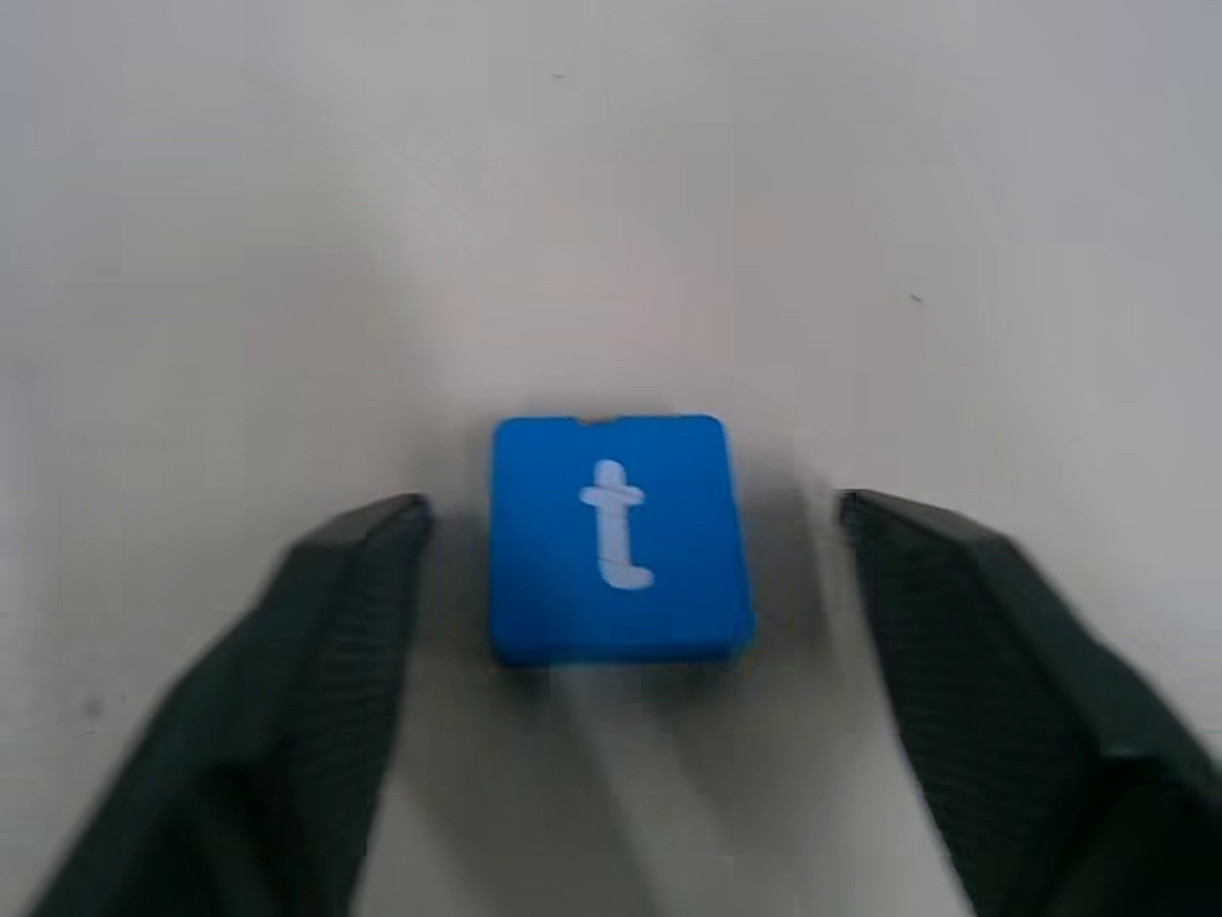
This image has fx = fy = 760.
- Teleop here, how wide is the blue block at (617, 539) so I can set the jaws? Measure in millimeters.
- 30 mm
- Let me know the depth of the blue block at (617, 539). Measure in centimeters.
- 9.2 cm
